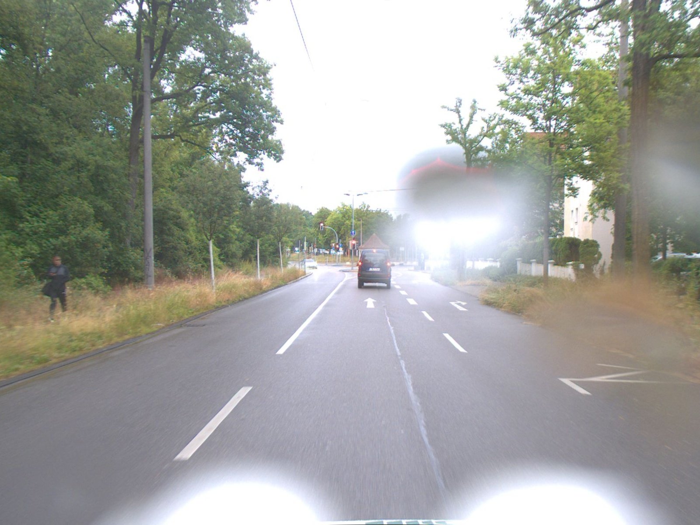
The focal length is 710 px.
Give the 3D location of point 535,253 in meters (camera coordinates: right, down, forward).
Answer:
(11.07, -0.49, 41.59)

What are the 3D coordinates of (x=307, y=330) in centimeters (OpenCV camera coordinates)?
(-94, 144, 1586)

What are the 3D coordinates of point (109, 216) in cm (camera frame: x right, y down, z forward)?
(-1108, -203, 3317)

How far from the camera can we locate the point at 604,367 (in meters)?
10.7

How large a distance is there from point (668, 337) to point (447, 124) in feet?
109

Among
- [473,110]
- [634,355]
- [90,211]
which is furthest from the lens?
[473,110]

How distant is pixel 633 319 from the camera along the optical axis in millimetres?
14491

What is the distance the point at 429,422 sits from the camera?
687 cm

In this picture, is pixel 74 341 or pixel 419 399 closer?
pixel 419 399

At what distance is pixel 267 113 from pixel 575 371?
27.5 metres

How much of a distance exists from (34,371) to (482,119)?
3830 cm

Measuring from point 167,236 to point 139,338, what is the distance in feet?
88.2

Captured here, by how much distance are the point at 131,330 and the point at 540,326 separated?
968 cm

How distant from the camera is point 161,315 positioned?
1766 cm

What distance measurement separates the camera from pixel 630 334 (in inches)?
499

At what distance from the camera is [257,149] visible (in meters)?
38.5

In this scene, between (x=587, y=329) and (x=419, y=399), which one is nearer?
(x=419, y=399)

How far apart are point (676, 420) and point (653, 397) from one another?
1427mm

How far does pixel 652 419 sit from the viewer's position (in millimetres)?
7133

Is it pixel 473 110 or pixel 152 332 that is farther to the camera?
pixel 473 110

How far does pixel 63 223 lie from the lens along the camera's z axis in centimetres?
2727

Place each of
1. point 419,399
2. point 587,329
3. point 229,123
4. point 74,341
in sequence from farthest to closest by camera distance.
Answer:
point 229,123
point 587,329
point 74,341
point 419,399

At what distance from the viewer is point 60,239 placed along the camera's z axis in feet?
89.6
